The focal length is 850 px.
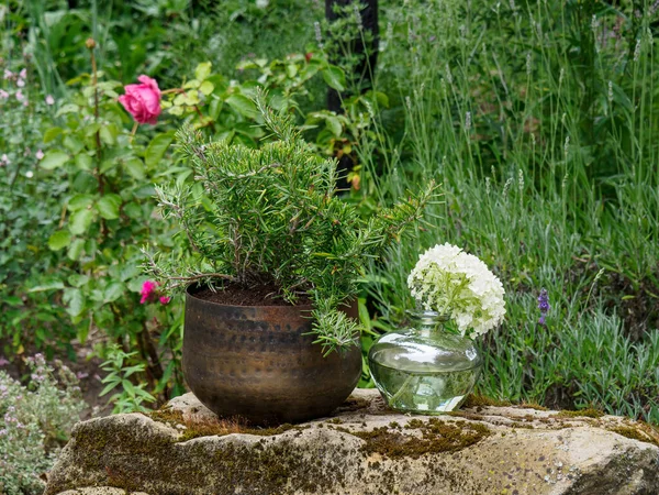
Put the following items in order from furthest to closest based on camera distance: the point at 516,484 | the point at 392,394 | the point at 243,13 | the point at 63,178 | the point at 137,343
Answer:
the point at 243,13, the point at 63,178, the point at 137,343, the point at 392,394, the point at 516,484

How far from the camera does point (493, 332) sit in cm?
293

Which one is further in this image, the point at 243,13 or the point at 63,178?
the point at 243,13

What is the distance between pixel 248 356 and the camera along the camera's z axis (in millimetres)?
2023

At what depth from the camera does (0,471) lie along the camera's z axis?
2.90m

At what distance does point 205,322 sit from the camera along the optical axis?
2.07 meters

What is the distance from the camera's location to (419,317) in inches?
84.4

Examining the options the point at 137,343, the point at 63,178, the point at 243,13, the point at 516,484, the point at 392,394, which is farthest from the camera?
the point at 243,13

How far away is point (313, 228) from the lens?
2.05m

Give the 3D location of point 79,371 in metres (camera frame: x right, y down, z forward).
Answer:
(-1.28, 0.63, 4.37)

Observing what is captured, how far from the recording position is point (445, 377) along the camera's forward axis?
2.08 metres

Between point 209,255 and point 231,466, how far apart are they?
1.76 ft

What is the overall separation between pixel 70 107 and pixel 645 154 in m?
2.58

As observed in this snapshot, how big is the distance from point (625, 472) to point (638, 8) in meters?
2.65

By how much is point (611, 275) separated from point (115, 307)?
2051 mm

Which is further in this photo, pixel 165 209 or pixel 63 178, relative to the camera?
pixel 63 178

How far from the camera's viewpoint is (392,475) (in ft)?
6.23

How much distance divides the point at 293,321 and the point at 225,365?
0.20 metres

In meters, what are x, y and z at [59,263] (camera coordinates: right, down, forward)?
(-1.41, 0.08, 4.46)

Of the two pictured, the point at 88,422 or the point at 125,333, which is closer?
the point at 88,422

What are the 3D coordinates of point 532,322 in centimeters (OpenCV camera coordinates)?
(67, 25, 283)

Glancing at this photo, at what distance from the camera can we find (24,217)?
159 inches

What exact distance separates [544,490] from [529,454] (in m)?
0.09
